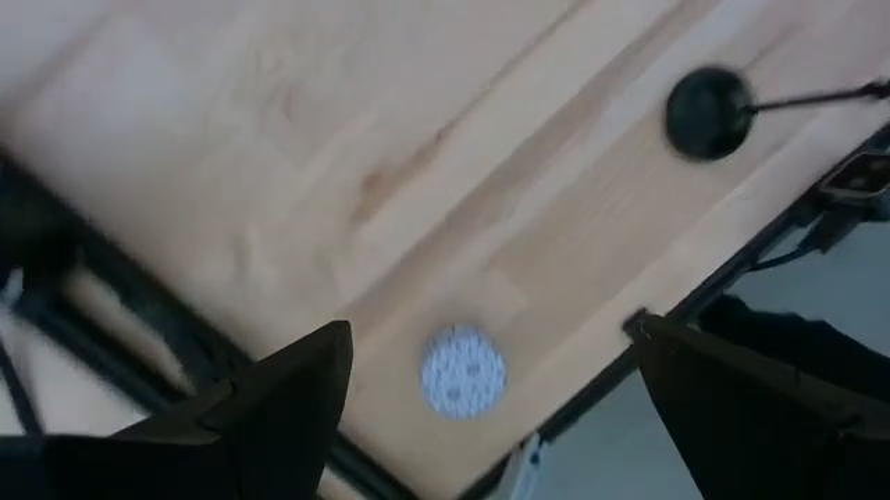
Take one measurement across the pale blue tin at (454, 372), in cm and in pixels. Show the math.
Real span ≈ 6.3 cm
Opposite edges: (420, 372), (506, 372)
Apparent span = 506 − 420 = 86 px
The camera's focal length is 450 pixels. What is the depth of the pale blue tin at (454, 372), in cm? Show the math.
Distance from the camera = focal length × real span ÷ apparent span = 450 × 6.3 ÷ 86 = 33.0 cm
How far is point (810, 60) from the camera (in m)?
0.329
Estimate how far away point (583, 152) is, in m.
0.330
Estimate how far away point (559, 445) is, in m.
0.389
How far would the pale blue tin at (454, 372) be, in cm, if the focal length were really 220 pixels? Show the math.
Distance from the camera = focal length × real span ÷ apparent span = 220 × 6.3 ÷ 86 = 16.1 cm
